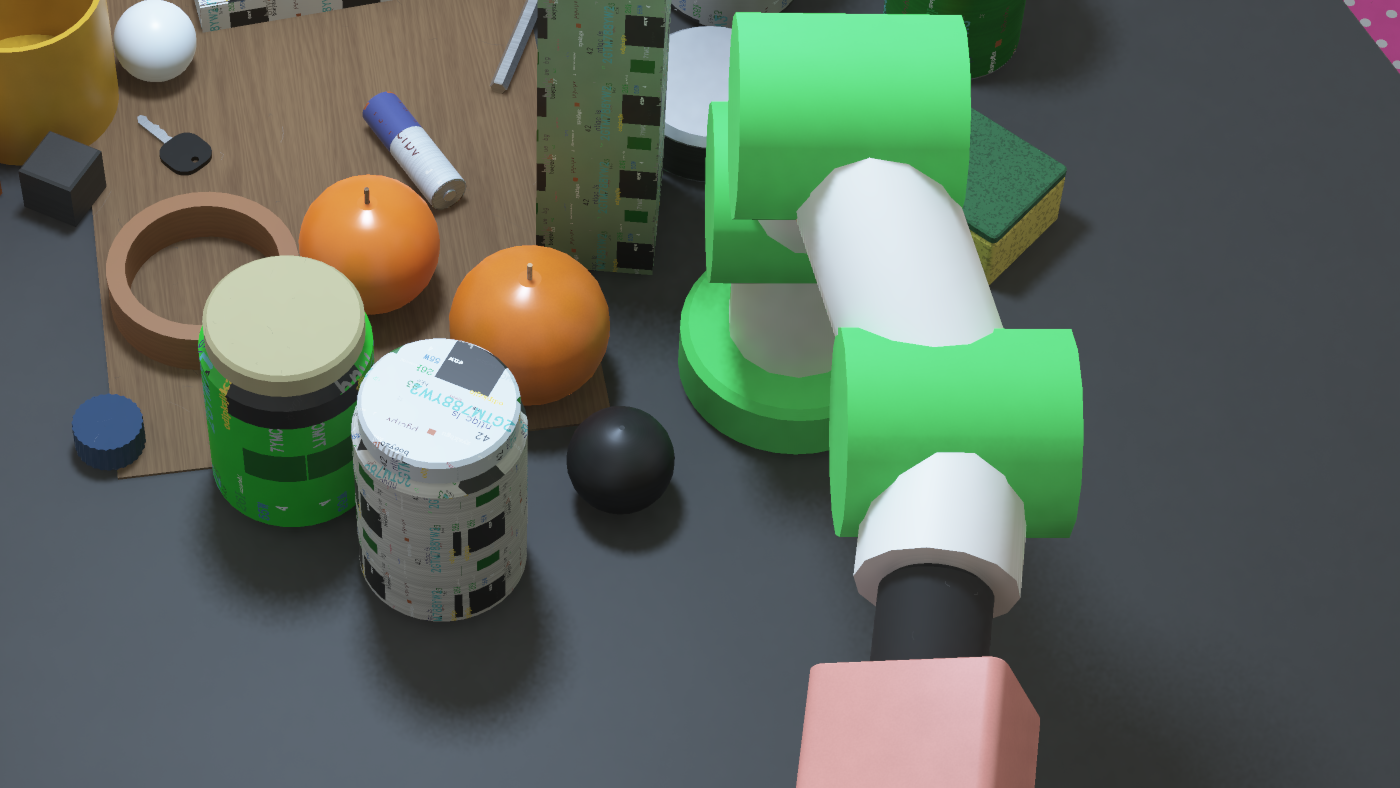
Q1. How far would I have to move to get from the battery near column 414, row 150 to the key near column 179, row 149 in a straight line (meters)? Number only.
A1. 0.12

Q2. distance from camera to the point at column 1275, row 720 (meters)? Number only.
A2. 1.59

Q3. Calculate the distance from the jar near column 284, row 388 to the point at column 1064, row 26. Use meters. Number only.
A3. 0.53

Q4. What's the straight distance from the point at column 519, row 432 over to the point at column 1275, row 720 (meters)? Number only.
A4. 0.38

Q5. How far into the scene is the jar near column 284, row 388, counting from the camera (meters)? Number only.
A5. 1.55

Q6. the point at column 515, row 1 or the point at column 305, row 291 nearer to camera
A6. point at column 305, row 291

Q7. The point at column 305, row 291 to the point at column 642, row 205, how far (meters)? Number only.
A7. 0.20

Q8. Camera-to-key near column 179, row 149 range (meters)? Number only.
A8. 1.77

